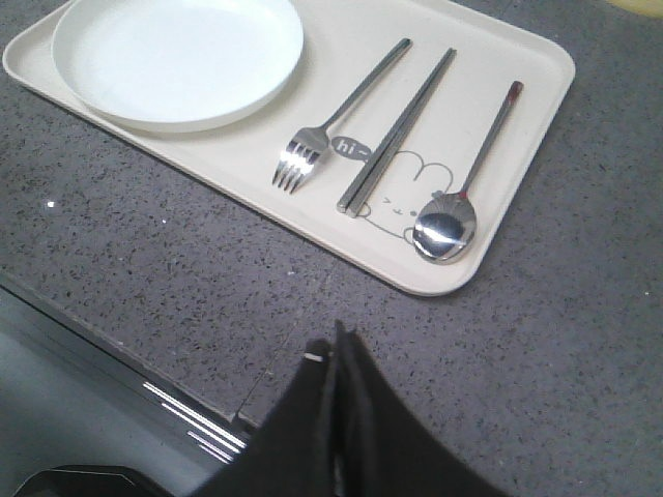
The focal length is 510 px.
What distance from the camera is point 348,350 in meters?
0.104

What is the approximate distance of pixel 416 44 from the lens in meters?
0.424

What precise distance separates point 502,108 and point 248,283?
23.3 cm

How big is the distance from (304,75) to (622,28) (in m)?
0.290

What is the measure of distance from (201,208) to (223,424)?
0.437ft

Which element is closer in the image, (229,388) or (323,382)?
(323,382)

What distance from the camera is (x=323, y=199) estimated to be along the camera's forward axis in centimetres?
33.8

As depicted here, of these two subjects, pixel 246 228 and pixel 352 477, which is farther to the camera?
pixel 246 228

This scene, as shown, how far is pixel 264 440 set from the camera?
0.243 ft

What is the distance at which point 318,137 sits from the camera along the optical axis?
0.345 m

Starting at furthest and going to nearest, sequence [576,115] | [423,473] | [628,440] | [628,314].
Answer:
[576,115]
[628,314]
[628,440]
[423,473]

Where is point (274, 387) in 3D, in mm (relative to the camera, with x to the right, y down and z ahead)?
(-29, 81, 273)

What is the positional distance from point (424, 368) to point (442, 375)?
11 millimetres

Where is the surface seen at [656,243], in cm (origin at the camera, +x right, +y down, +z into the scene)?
(21.2, 0.5, 33.3)

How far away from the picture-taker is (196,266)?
1.012 ft

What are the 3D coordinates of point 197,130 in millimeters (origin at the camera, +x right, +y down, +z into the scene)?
(-92, -74, 361)

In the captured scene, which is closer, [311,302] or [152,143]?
[311,302]

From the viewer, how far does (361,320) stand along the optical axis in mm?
296

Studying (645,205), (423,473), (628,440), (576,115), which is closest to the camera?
(423,473)

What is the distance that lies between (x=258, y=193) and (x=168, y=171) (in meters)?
0.064

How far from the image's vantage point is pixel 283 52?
1.294 feet

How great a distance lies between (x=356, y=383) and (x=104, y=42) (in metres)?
0.400

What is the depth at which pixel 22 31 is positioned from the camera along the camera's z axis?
410 millimetres
